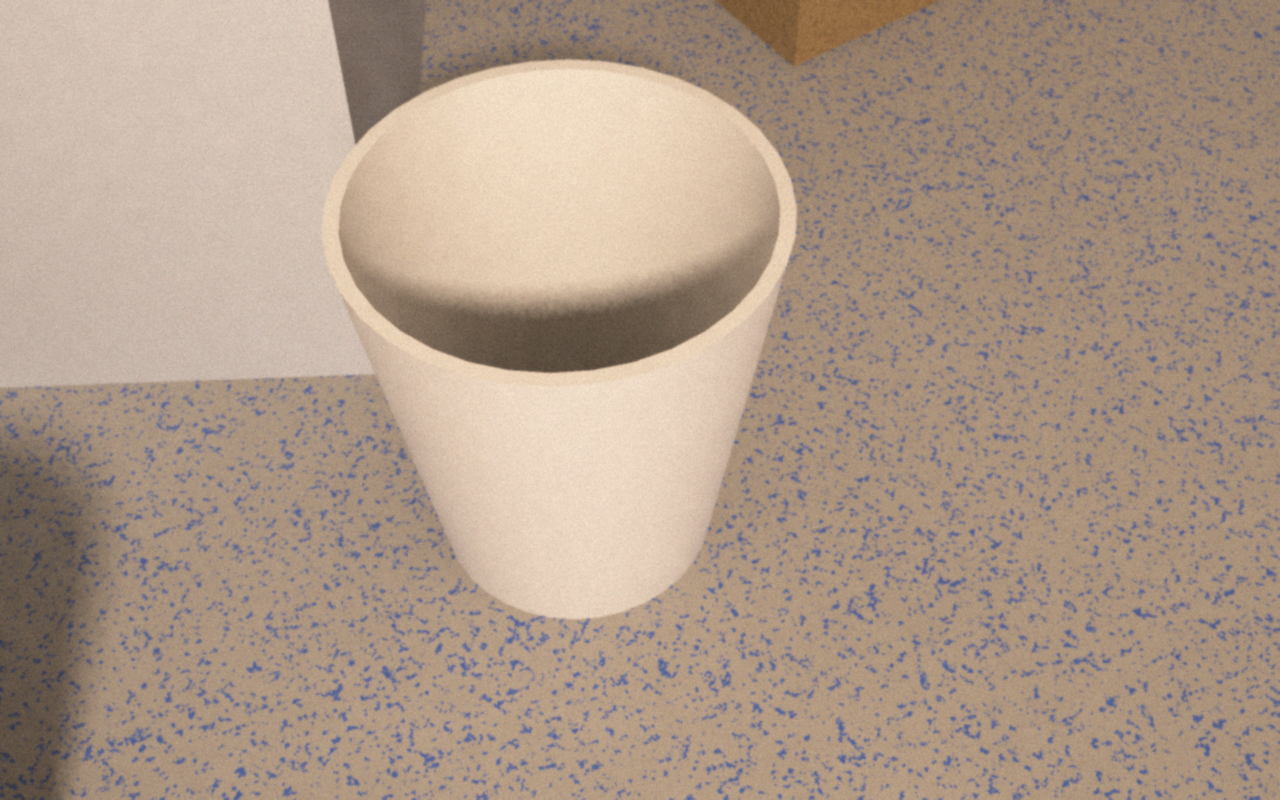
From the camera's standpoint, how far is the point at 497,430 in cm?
27.1

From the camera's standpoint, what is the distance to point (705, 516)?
12.92 inches

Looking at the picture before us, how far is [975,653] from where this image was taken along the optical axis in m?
0.33

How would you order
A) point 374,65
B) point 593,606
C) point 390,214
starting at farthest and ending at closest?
point 374,65
point 593,606
point 390,214

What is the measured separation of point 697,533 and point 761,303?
78 mm

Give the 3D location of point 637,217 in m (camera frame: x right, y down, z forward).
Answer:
(-0.001, -0.039, 0.330)

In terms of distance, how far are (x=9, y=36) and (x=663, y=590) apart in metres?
0.17

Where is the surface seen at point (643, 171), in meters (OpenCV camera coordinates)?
(0.001, -0.047, 0.322)

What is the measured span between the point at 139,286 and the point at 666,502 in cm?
13.8

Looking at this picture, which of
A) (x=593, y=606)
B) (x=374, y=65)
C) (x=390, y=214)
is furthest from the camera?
(x=374, y=65)

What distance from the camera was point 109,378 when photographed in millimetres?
377

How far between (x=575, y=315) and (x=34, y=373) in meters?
0.13

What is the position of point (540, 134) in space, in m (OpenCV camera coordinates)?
(-0.020, -0.055, 0.319)

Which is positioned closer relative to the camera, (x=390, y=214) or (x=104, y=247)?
(x=390, y=214)

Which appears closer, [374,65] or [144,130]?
[144,130]

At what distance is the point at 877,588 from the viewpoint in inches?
13.37

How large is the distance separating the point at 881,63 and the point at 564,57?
9.4 cm

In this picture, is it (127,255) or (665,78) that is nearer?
(665,78)

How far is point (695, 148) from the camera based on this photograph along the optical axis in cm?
31.1

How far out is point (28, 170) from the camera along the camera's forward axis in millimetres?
326

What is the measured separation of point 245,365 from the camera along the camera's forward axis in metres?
0.38

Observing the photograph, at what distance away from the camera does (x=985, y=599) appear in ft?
1.11

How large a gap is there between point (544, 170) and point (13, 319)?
0.438ft
